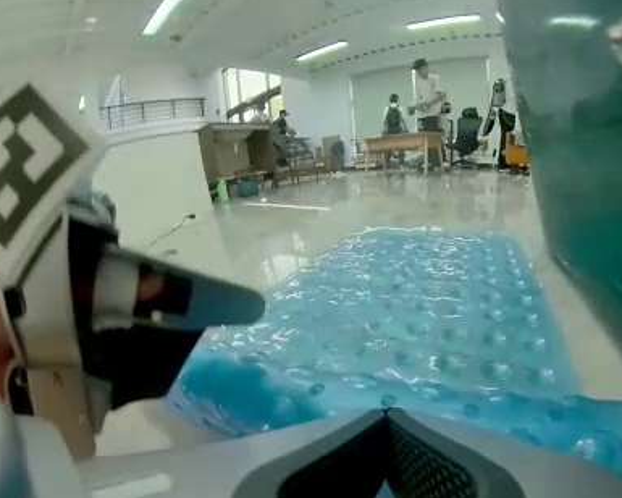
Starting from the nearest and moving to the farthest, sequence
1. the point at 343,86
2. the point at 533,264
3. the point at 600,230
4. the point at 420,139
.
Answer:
the point at 600,230
the point at 533,264
the point at 420,139
the point at 343,86

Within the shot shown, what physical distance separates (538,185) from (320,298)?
465 millimetres

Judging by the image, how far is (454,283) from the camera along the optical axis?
0.973 feet

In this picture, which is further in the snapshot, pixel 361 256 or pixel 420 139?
pixel 420 139

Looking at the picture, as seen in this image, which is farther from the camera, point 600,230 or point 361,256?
point 361,256

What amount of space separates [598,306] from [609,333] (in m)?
0.050

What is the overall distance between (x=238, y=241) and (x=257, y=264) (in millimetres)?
252

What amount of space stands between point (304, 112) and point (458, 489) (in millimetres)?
6662

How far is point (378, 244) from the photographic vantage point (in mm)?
492

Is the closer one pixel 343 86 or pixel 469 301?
pixel 469 301

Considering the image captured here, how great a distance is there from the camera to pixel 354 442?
0.069m

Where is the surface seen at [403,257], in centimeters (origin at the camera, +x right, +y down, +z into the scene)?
(16.2, 1.3, 41.3)

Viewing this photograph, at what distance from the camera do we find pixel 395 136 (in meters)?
2.430

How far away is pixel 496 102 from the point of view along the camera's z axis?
2433mm

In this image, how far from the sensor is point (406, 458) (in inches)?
2.56

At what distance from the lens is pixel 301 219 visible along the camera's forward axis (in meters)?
0.885

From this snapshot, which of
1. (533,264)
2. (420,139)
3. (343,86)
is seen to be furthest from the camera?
(343,86)

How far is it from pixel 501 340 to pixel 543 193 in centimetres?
34.6

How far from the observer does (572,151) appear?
0.198 m

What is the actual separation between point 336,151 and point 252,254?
547.8 centimetres

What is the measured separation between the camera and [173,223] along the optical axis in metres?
1.503

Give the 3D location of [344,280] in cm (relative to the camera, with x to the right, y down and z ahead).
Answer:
(5.1, 4.8, 37.3)

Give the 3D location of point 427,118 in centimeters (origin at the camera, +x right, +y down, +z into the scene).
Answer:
(143.8, -182.8, 291.4)
